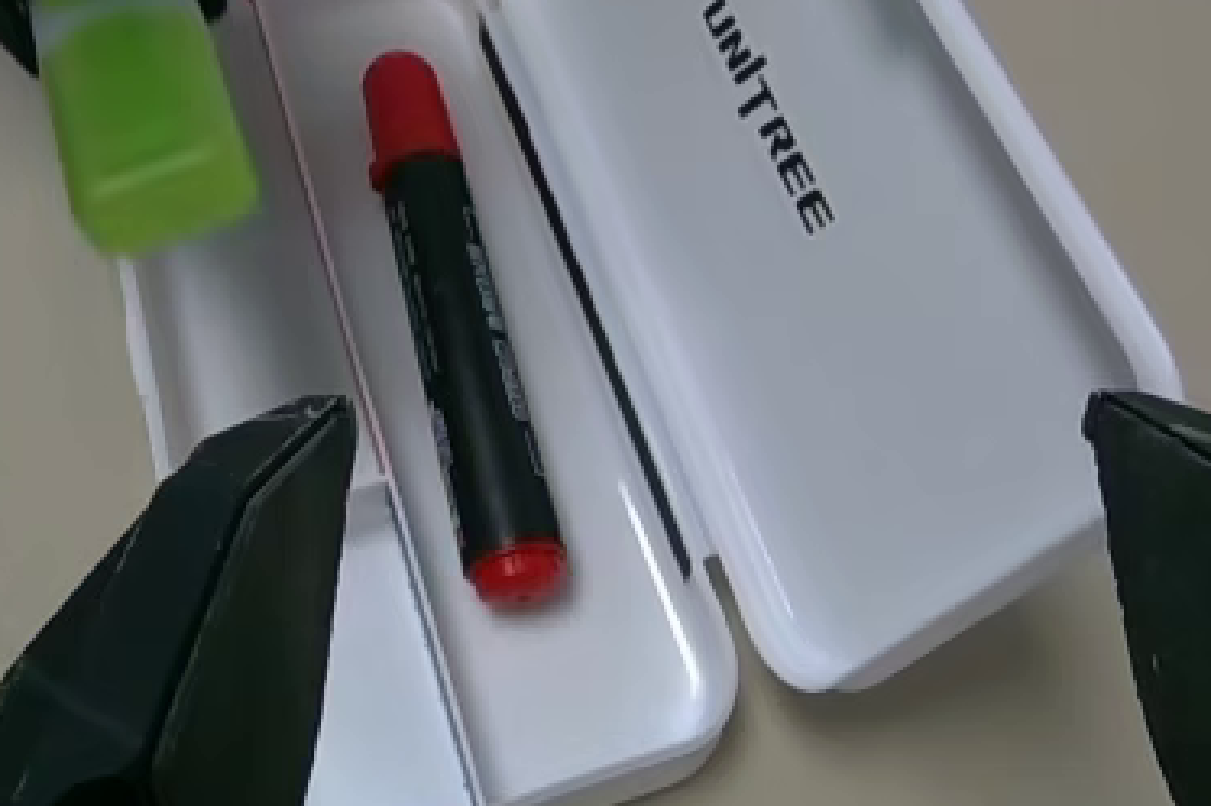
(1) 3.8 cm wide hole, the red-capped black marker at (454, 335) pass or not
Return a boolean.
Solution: True
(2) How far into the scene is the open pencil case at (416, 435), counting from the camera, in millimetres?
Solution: 232 mm from the camera.
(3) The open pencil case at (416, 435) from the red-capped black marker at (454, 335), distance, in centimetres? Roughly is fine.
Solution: I get 2 cm.
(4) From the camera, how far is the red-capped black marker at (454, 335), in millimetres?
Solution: I'd say 234 mm.
